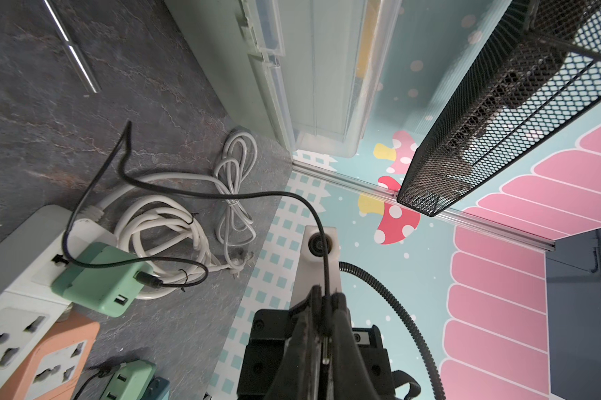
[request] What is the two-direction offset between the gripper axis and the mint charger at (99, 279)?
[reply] You'd move 16.6 centimeters left and 4.1 centimeters down.
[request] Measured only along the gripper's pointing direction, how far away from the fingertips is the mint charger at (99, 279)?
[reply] 6.5 centimeters forward.
